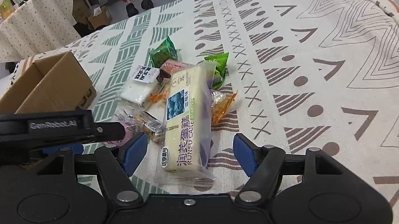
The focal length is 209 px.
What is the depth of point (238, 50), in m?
0.308
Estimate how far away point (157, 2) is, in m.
2.067
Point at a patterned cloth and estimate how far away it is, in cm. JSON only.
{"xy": [309, 59], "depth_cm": 23.8}
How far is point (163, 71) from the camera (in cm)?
30.4
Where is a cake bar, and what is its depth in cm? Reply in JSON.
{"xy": [183, 123], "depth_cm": 19.4}
